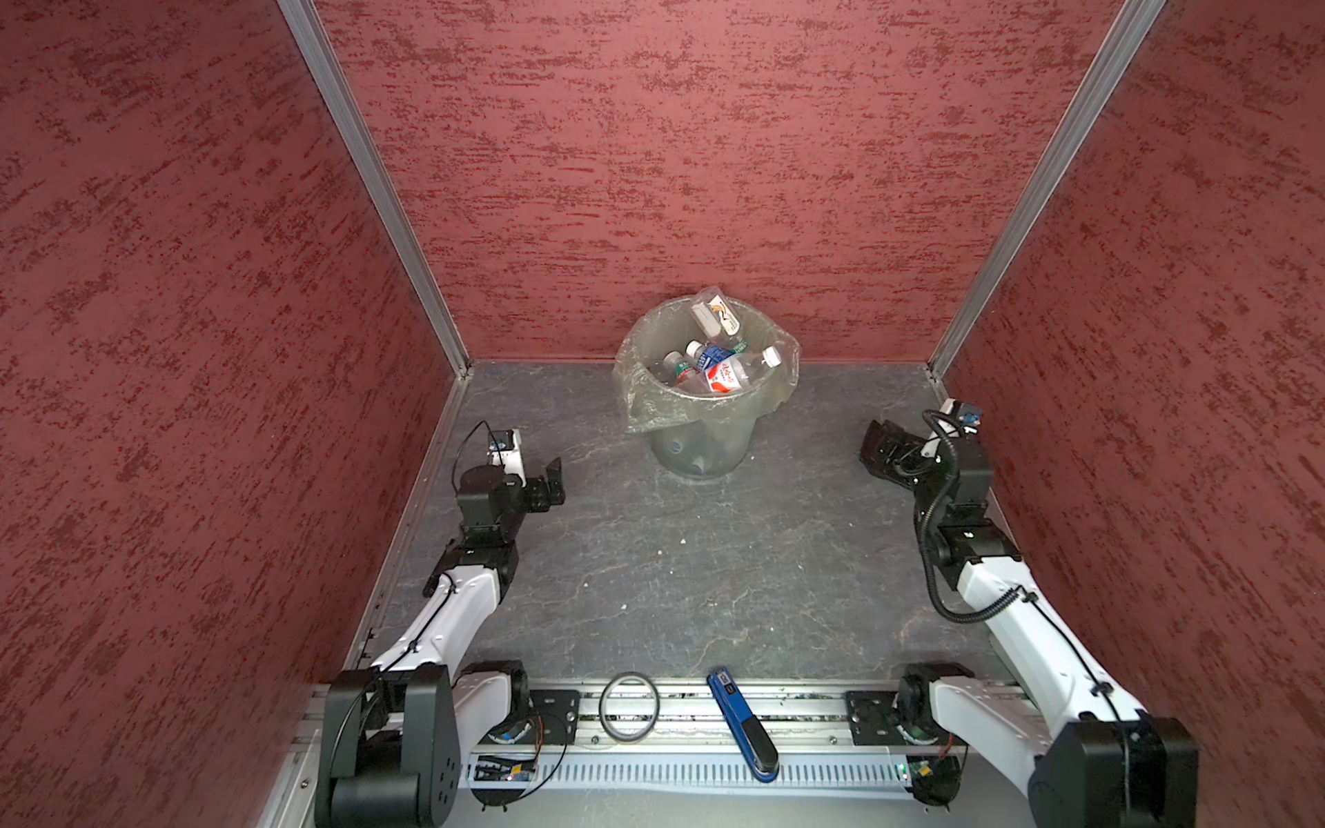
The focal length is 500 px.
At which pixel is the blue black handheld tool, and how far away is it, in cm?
(756, 740), 72.5 cm
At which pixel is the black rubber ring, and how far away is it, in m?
(606, 690), 0.772 m
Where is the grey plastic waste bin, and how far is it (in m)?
(700, 437), 0.916 m
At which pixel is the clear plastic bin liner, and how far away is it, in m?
(648, 399), 0.820 m
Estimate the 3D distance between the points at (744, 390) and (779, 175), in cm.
40.7
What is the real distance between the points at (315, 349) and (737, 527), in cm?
77.2
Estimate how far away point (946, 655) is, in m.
0.822
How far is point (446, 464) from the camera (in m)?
1.062
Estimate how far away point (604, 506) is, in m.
0.994
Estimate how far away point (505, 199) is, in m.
0.946
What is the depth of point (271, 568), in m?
0.695
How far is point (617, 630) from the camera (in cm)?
84.3
